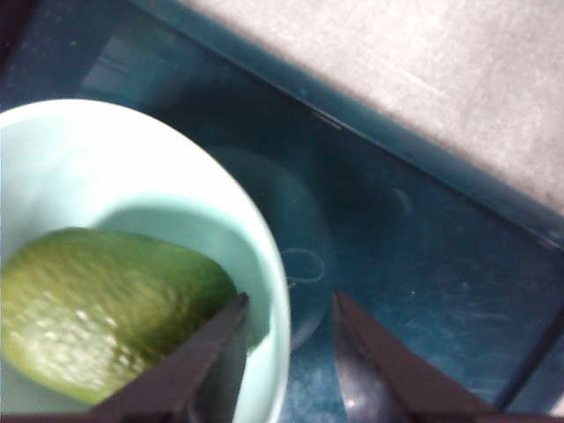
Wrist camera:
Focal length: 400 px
Along the image's vertical axis, the tray at pixel (397, 238) is displaced from the teal bowl at pixel (132, 168) in this direction: down.
Left/right direction to push the tray at pixel (397, 238) to the avocado: left.
For it to be horizontally centred in the picture, the teal bowl at pixel (132, 168) would have to travel to the right.
Toward the avocado, the tray at pixel (397, 238) must move in the image in this vertical direction: down.
